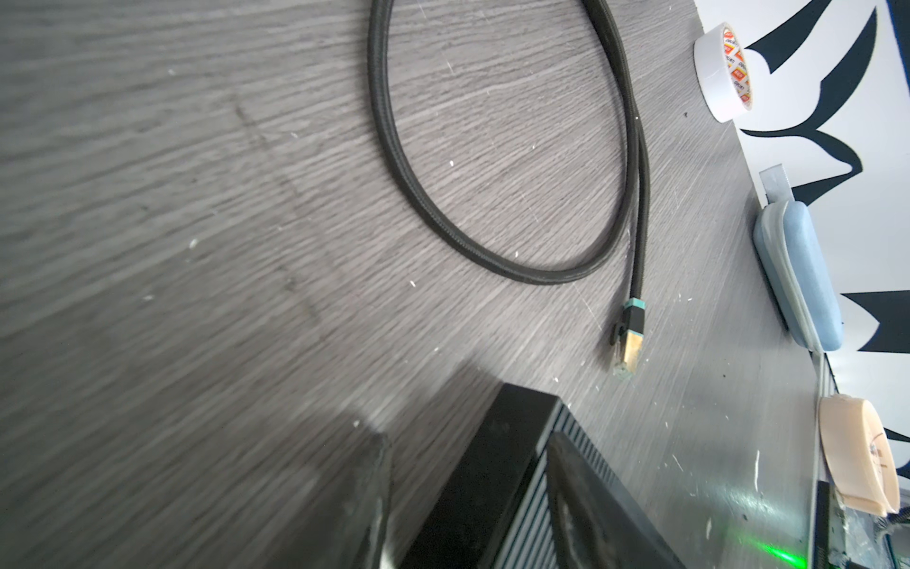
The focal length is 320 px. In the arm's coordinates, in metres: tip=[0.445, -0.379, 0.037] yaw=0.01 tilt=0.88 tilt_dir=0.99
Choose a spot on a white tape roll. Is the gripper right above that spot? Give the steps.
White tape roll: at (722, 72)
Going straight down, the gripper lands at: (432, 442)
Gap right in the picture ≈ 0.309 m
Gap up in the picture ≈ 0.284 m
Picture right, in the arm's axes = (cos(yaw), sin(yaw)) = (cos(0.01), sin(0.01)) = (1.000, 0.010)
Picture up, in the arm's axes = (-sin(yaw), cos(yaw)) = (-0.010, 1.000)
Move = gap right × picture right + gap up × picture up = 0.309 × (1.000, 0.010) + 0.284 × (-0.010, 1.000) = (0.306, 0.287) m
Goal = tip + move = (0.445, -0.379) + (0.306, 0.287) = (0.751, -0.092) m
Distance to move = √(0.306² + 0.287²) = 0.420 m
Lined up (within 0.02 m)? 0.420 ≥ 0.02, so no
